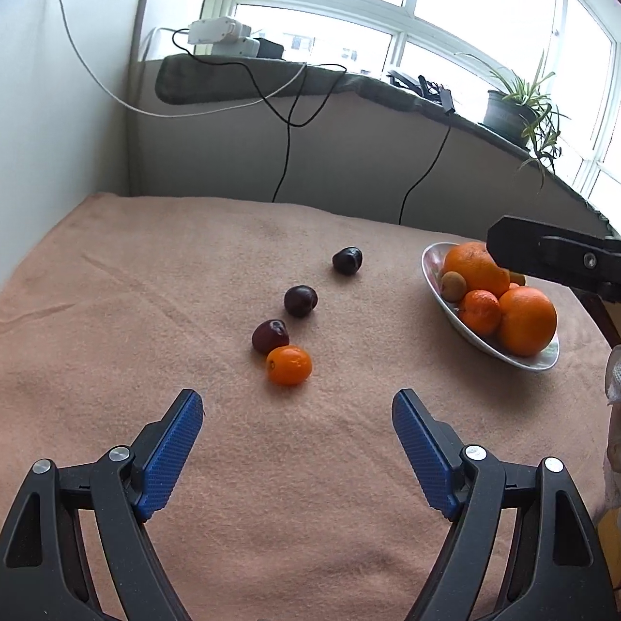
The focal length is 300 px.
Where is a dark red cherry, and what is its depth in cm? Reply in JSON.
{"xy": [270, 336], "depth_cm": 18.9}
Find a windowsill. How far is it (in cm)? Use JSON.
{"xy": [376, 89], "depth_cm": 36.6}
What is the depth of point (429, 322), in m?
0.249
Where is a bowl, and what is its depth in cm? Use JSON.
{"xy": [459, 326], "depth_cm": 21.2}
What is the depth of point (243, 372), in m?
0.179
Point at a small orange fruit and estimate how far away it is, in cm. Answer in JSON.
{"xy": [288, 365], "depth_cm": 17.1}
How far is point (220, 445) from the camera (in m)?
0.142
